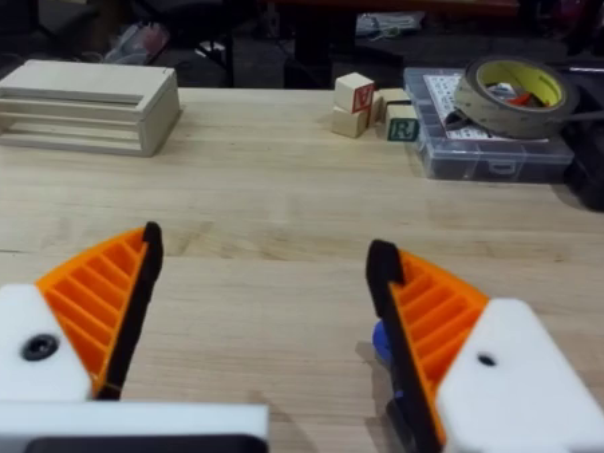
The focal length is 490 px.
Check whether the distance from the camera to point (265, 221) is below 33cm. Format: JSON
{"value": false}
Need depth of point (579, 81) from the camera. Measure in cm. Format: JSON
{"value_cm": 53.3}
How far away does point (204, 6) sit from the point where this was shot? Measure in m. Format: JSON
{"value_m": 2.252}
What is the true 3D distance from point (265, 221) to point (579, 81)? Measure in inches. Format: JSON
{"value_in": 14.4}
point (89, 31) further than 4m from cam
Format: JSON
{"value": false}
